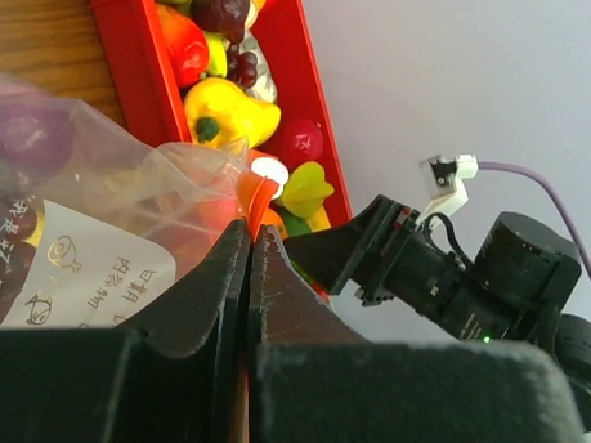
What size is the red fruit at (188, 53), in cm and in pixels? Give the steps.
Real size ≈ 6.3 cm
Endpoints: (175, 11), (197, 79)
Size in pixels = sqrt((197 - 175)^2 + (79 - 11)^2) = 71 px
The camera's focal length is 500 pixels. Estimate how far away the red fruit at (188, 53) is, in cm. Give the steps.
Depth = focal length * real size / size in pixels = 500 * 6.3 / 71 = 44.4 cm
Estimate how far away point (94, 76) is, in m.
0.435
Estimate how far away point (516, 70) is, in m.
0.625
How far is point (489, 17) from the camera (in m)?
0.621
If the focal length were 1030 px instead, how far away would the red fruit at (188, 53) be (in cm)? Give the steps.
Depth = focal length * real size / size in pixels = 1030 * 6.3 / 71 = 91.4 cm
